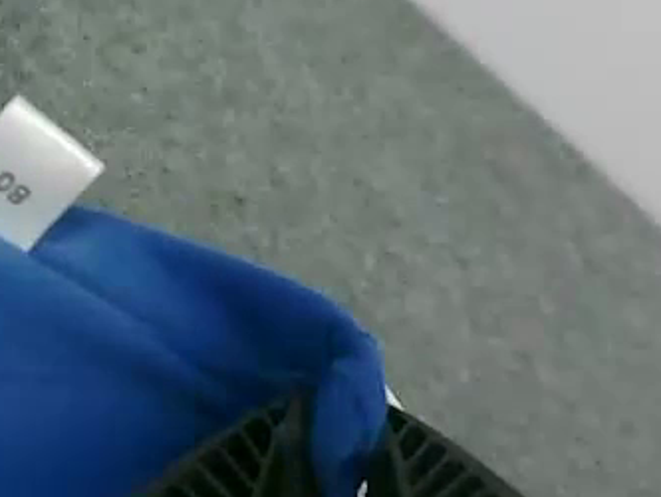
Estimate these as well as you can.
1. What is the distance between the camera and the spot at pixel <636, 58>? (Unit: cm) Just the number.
57
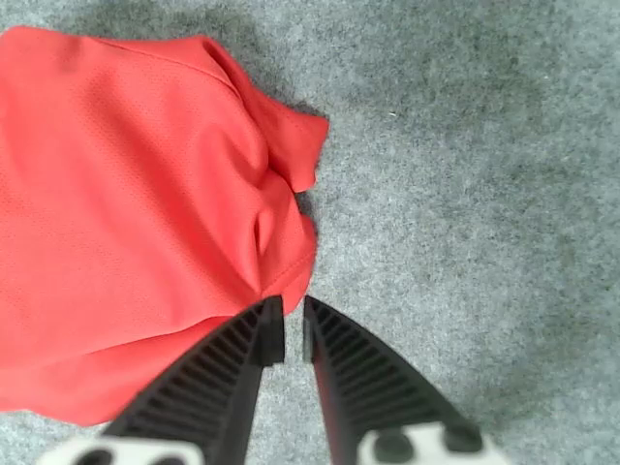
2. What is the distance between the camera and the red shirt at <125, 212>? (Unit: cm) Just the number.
17
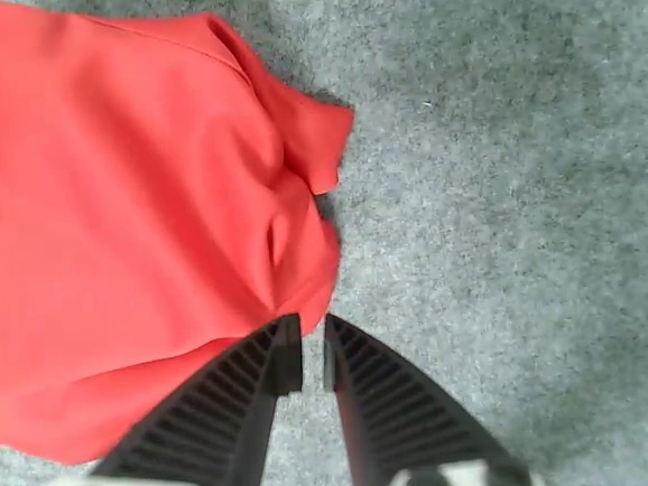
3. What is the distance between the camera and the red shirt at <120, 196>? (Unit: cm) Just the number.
17
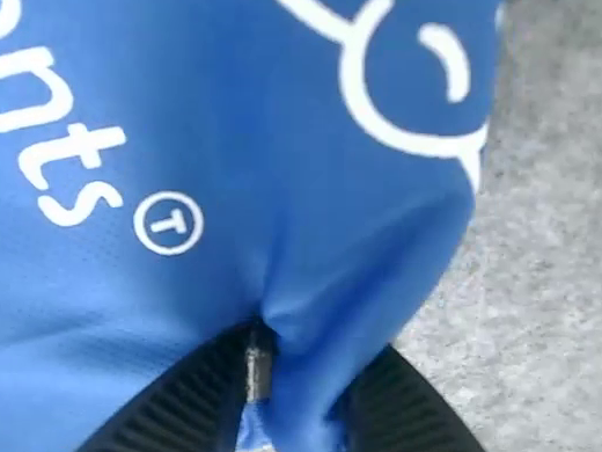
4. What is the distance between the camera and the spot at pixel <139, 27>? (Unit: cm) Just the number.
8
